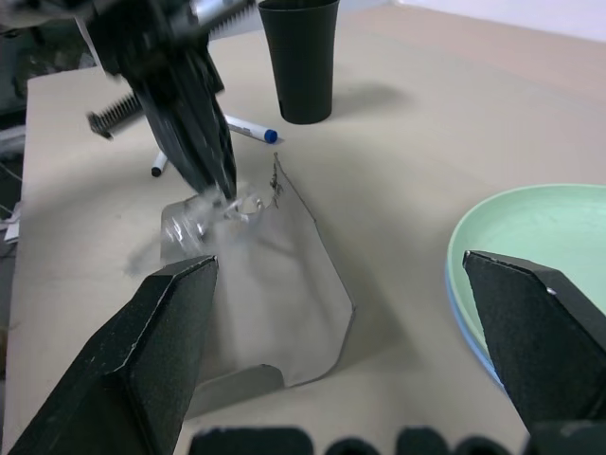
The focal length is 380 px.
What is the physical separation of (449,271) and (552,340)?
0.425 feet

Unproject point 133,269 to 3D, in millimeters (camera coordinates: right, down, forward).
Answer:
(-119, 31, 267)

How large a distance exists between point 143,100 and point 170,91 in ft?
0.047

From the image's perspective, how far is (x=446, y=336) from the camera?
0.656ft

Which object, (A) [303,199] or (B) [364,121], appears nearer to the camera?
(A) [303,199]

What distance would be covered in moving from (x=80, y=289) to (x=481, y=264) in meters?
0.260

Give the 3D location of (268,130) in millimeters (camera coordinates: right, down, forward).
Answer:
(-30, -94, 362)

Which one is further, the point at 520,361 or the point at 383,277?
the point at 383,277

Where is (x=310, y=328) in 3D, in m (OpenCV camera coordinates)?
(0.006, 0.057, 0.211)

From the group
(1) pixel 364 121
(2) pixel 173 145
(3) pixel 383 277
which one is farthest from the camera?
(1) pixel 364 121

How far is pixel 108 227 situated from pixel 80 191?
0.070m

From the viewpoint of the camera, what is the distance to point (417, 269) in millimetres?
237

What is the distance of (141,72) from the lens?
177 millimetres

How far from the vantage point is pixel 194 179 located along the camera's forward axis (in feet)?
0.617

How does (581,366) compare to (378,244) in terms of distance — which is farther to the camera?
(378,244)

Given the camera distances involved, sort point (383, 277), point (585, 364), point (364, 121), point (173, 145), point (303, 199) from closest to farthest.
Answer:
1. point (585, 364)
2. point (173, 145)
3. point (383, 277)
4. point (303, 199)
5. point (364, 121)

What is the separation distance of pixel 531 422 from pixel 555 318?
0.077 feet

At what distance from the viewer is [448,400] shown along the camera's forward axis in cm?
17.6

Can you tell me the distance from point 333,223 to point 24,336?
0.216 m

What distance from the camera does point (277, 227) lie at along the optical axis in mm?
271

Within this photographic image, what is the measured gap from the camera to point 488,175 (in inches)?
11.95

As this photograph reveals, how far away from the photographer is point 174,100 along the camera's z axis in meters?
0.188

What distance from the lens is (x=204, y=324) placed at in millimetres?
95
